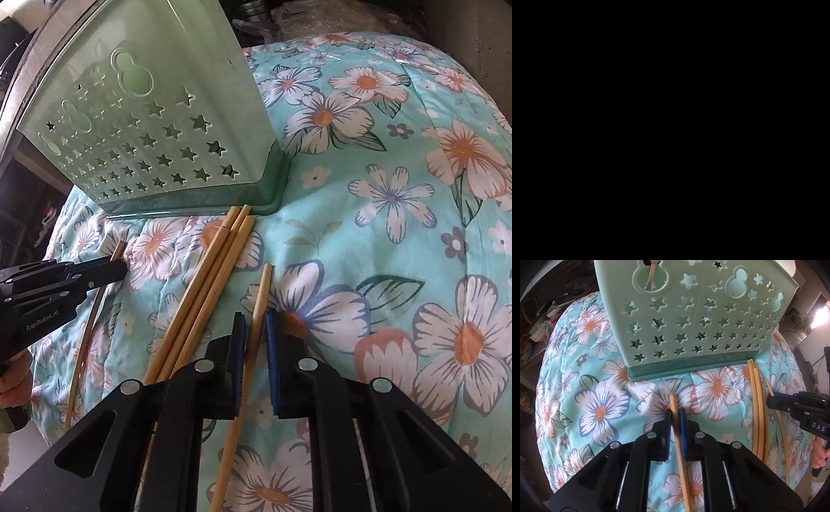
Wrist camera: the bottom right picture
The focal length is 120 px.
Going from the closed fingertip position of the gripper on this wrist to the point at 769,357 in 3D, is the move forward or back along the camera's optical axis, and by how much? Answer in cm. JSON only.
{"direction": "forward", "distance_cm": 2.8}

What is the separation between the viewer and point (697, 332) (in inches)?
3.69

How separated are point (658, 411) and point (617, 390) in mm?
49

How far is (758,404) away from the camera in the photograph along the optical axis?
0.400 feet

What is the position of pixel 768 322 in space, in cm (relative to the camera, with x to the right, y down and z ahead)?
(10.6, -7.0, 9.2)

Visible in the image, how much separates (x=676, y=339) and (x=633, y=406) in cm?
7.6

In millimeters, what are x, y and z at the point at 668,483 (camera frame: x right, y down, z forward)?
(-7, 101, 89)

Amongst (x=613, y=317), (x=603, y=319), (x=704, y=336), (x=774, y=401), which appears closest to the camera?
(x=613, y=317)

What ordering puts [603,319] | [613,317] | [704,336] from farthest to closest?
[603,319] → [704,336] → [613,317]

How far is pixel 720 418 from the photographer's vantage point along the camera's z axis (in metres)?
0.119

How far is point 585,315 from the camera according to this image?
15.0 centimetres

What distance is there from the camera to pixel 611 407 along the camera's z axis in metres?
0.109

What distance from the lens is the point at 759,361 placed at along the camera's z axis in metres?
0.152

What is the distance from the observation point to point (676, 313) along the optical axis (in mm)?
74

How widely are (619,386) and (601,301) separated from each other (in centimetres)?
20.0

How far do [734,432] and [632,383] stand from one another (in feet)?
0.410

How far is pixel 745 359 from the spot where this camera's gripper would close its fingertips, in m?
0.123

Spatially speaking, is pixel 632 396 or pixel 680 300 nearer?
pixel 680 300

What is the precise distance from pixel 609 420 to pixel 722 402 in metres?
0.122

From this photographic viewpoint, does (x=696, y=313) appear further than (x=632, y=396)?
No

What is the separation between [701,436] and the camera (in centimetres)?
7.6

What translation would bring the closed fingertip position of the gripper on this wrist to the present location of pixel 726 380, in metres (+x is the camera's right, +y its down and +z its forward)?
(0.062, -0.038, 0.004)

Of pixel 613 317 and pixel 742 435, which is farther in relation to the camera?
pixel 742 435

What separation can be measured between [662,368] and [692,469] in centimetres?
11.1

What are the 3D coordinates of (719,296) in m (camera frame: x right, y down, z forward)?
(0.031, -0.062, 0.064)

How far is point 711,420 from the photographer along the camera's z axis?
0.118 metres

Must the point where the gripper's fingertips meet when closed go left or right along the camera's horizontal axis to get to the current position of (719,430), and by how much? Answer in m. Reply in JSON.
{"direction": "right", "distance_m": 0.047}
